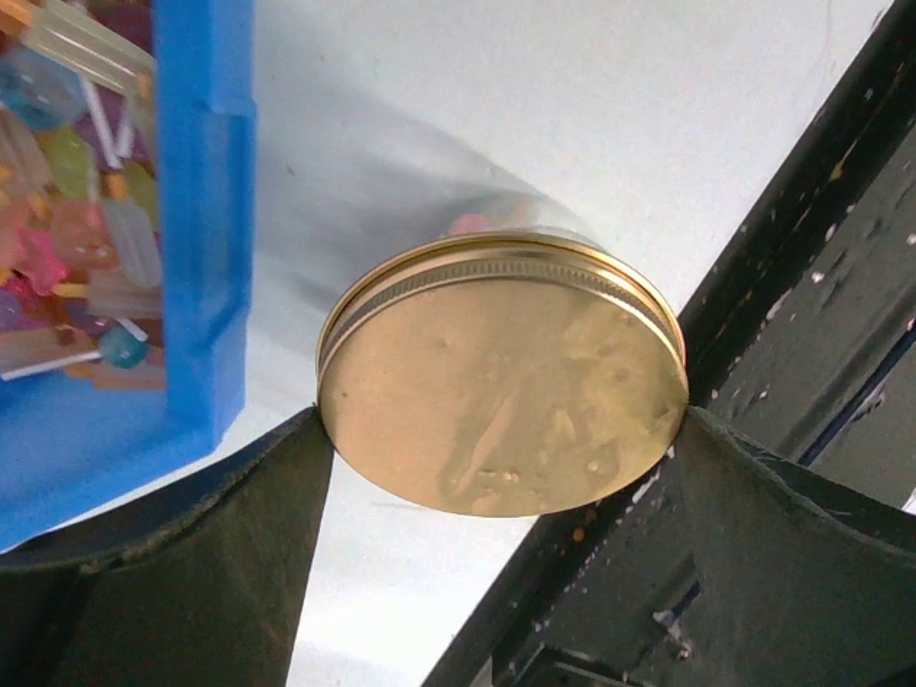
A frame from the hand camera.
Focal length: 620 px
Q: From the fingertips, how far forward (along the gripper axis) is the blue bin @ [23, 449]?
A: That'd be 8 mm.
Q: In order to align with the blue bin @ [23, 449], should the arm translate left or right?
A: left
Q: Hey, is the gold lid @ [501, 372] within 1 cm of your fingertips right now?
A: No
